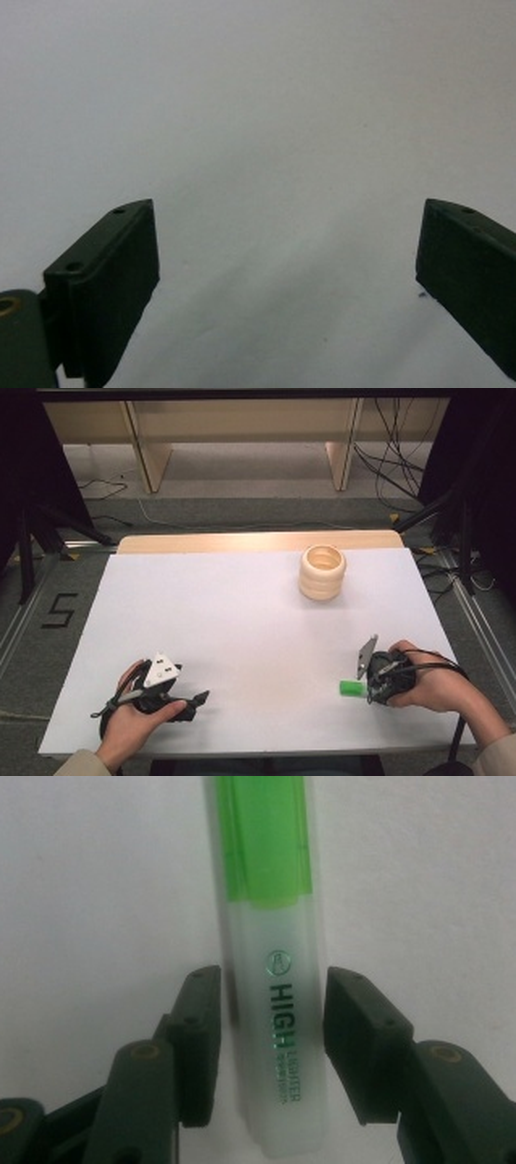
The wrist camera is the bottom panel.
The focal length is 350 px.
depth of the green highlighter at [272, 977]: 101mm
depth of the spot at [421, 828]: 114mm
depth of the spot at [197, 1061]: 71mm
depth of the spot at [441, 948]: 124mm
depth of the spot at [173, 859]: 105mm
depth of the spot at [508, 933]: 127mm
